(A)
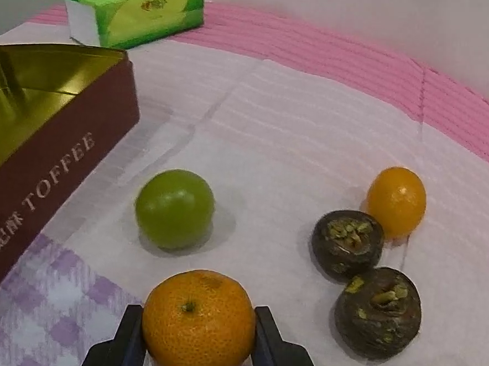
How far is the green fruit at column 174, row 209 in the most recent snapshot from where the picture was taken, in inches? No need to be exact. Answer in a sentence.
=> Measured from the camera, the green fruit at column 174, row 209 in the most recent snapshot is 6 inches away.
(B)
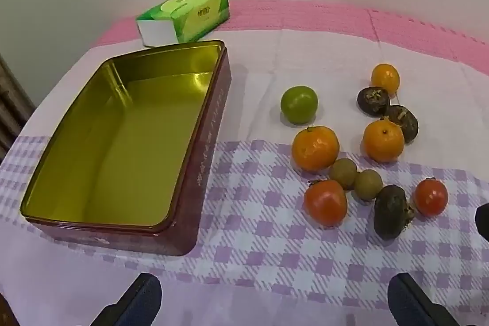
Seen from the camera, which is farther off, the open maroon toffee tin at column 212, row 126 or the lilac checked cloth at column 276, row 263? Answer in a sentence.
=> Of the open maroon toffee tin at column 212, row 126 and the lilac checked cloth at column 276, row 263, the camera is farther from the open maroon toffee tin.
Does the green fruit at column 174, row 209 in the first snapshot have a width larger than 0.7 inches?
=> Yes
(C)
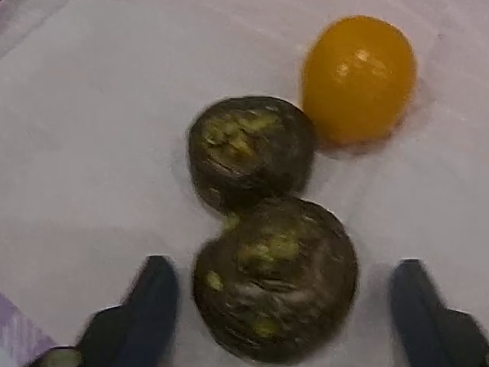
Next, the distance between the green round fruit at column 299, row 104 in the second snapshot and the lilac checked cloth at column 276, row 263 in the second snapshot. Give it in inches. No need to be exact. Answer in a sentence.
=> The segment joining the green round fruit at column 299, row 104 in the second snapshot and the lilac checked cloth at column 276, row 263 in the second snapshot has a length of 6 inches.
